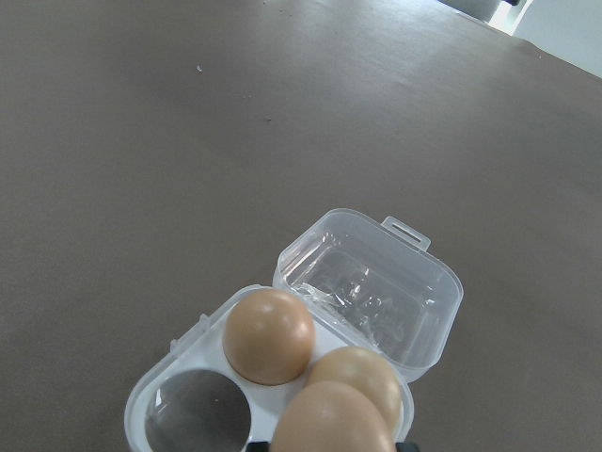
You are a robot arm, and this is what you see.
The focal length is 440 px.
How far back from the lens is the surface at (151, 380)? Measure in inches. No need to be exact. I'd estimate 7 in.
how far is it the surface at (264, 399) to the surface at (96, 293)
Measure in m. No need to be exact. 0.11 m
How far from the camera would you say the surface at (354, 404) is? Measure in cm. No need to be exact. About 16 cm from the camera.
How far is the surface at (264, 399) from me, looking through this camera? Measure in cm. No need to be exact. Estimated at 19 cm.
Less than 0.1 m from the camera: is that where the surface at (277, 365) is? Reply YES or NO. NO
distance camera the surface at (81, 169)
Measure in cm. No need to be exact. About 30 cm from the camera.
